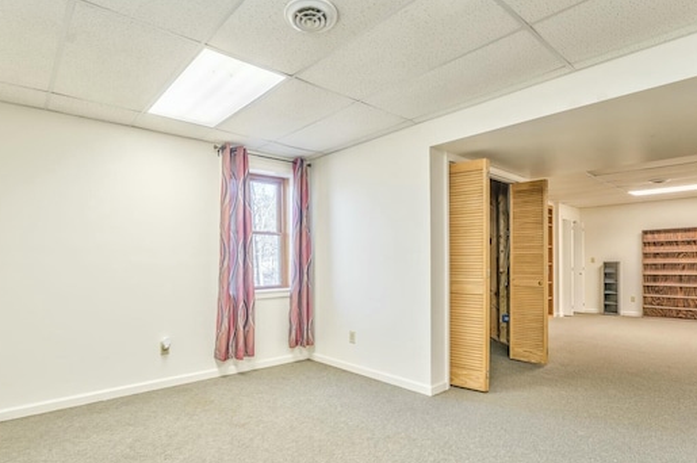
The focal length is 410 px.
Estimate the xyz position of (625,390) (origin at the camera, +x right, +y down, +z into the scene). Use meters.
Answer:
(2.43, 1.40, 3.64)

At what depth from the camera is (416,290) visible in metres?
3.64

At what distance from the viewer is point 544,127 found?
10.2 feet

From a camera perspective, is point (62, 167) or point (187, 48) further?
point (62, 167)

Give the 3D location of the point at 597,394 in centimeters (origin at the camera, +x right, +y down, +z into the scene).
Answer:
(212, 140, 353)

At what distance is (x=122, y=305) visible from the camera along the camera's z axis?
11.1ft

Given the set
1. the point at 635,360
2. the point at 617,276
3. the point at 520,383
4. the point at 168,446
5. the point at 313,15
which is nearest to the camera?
the point at 313,15

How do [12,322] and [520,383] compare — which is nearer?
[12,322]

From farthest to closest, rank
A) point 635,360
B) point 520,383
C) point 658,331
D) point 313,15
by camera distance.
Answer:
point 658,331
point 635,360
point 520,383
point 313,15

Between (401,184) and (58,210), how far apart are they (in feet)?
9.43

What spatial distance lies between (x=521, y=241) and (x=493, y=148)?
1.70m

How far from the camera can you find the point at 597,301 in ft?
29.7

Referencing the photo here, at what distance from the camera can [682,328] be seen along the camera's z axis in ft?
22.8

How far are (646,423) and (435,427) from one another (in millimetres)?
1502

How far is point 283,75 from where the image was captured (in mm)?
2639

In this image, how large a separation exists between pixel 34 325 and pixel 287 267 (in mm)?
2465

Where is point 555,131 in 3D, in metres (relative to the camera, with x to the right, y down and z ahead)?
(1.56, -0.74, 3.20)

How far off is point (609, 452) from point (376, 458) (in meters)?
1.40

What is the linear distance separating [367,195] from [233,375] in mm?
2253

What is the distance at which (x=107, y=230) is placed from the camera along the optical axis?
3.35m

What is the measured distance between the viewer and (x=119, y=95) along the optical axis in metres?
2.85

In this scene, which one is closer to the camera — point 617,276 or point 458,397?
point 458,397

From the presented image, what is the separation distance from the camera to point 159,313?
3.59m
